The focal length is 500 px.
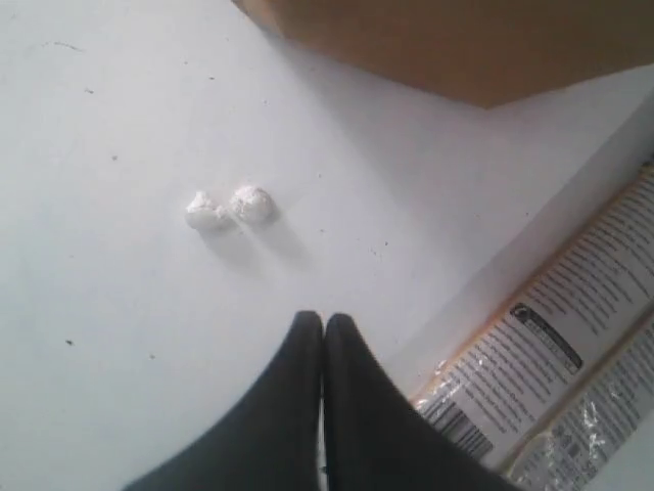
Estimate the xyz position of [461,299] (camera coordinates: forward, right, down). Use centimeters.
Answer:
(25.8, 6.9, 3.9)

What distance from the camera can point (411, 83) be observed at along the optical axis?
248 mm

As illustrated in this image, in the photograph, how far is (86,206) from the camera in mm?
244

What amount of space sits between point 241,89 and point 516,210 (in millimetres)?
158

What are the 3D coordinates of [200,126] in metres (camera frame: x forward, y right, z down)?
(0.256, -0.063, -0.049)

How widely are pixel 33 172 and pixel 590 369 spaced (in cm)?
28.2

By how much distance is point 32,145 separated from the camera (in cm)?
24.6

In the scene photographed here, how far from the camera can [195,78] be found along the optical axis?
259mm

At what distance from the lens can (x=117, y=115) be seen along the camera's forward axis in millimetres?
252

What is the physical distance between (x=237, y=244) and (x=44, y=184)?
0.10m

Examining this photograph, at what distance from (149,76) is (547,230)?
221 mm

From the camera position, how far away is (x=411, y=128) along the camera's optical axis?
0.27m

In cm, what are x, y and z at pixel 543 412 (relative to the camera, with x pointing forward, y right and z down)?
(23.5, 10.0, 8.7)

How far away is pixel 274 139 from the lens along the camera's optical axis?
0.26 meters

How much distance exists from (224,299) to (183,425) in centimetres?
6.0

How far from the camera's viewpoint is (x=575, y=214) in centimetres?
27.1

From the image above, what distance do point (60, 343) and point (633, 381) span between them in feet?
0.89

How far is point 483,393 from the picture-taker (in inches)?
9.22
